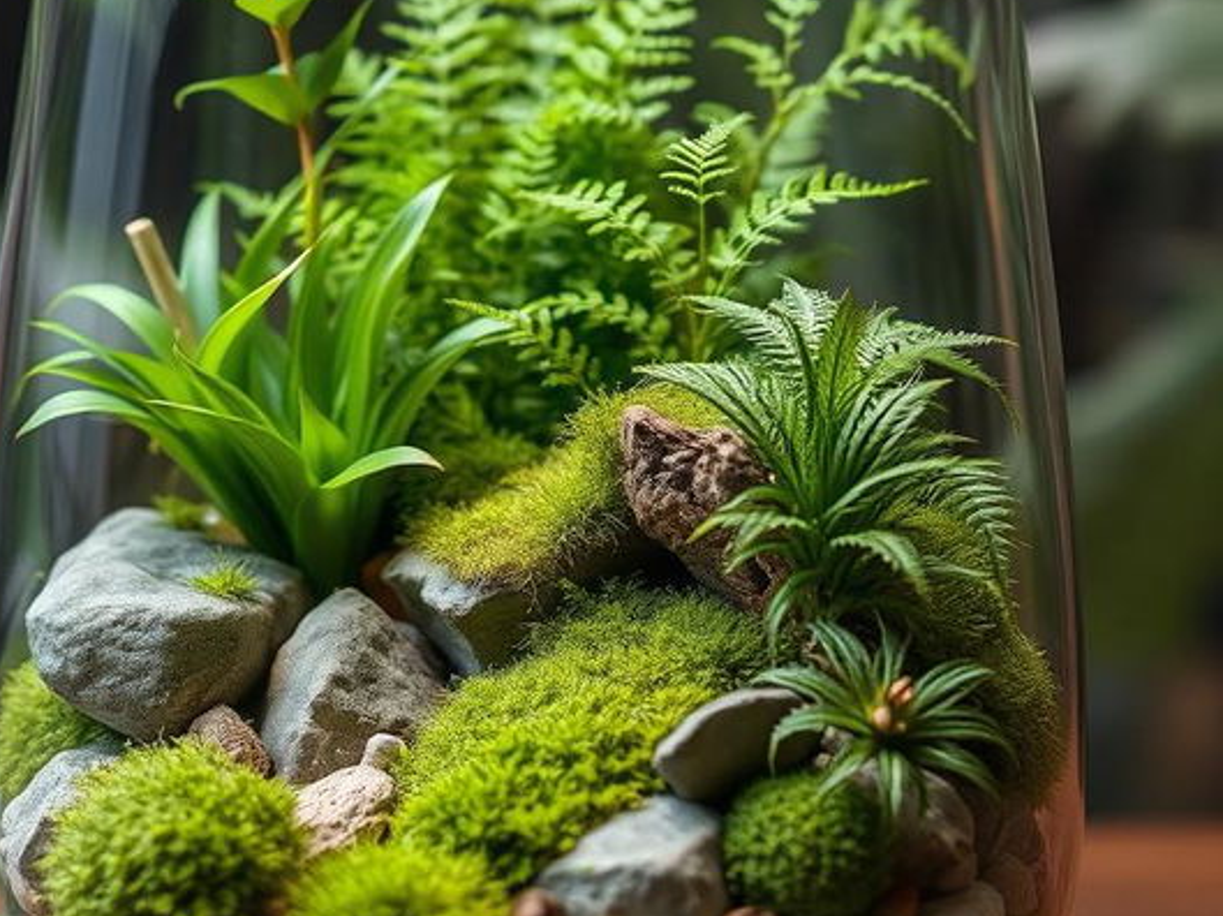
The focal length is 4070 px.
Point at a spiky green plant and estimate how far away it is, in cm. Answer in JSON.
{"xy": [847, 454], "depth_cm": 66.0}
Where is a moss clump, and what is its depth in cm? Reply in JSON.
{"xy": [599, 676], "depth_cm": 66.1}
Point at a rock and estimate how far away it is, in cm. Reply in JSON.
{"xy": [156, 625], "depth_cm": 67.6}
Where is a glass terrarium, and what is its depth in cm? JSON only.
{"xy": [523, 408], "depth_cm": 72.1}
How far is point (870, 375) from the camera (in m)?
0.67
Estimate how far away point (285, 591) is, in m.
0.70
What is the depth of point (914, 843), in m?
0.65
